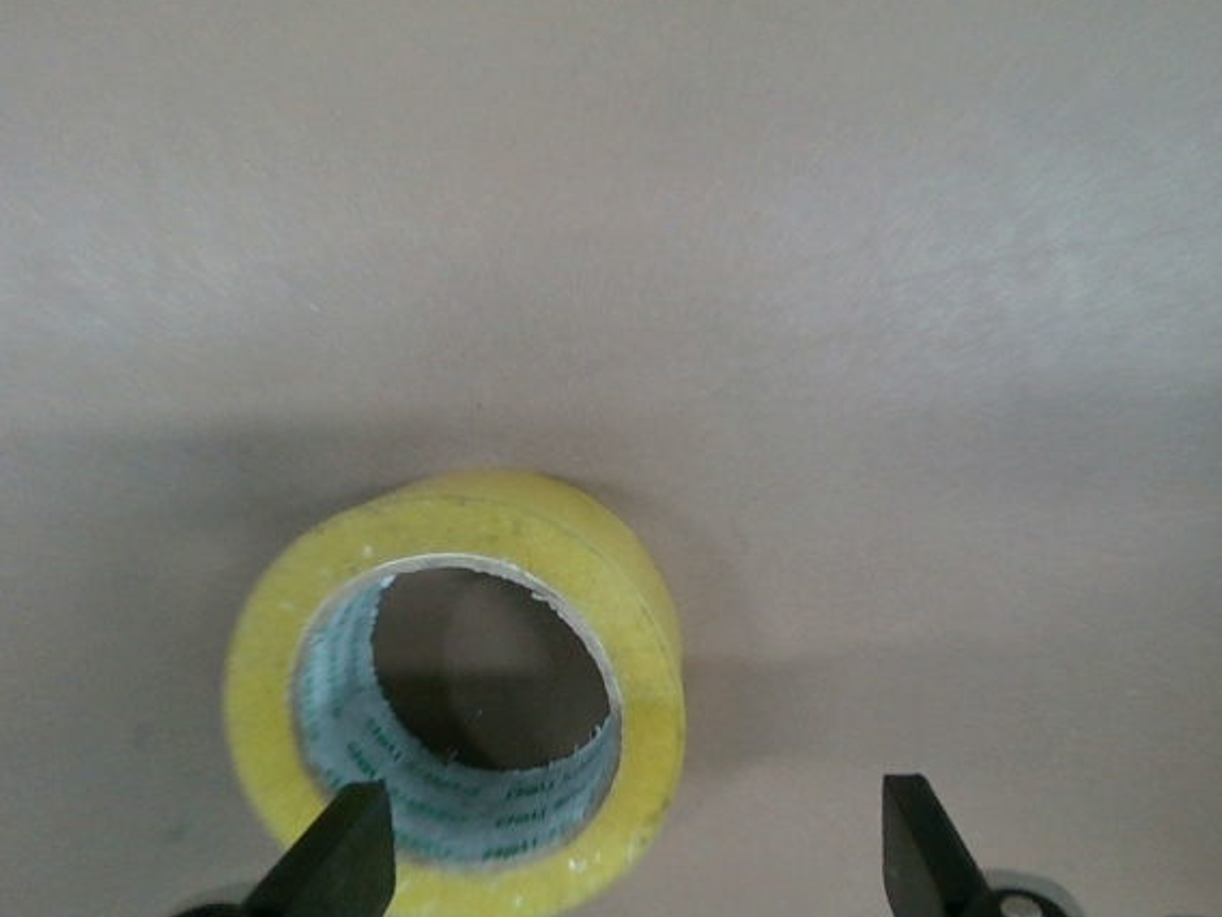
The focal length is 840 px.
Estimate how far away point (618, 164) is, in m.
0.212
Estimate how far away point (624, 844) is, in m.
0.195
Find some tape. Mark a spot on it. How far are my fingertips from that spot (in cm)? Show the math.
Where the fingertips would meet: at (639, 793), depth ~ 16.4 cm
Tape: at (500, 847), depth ~ 20.7 cm
Ahead = object depth - fingertip depth = 20.7 - 16.4 = 4.3 cm
Right of the fingertips ~ -3.7 cm
Down from the fingertips ~ 2.9 cm
Distance = sqrt(ahead**2 + right**2 + down**2) = sqrt(4.3**2 + (-3.7)**2 + 2.9**2) = 6.4 cm
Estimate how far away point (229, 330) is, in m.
0.218
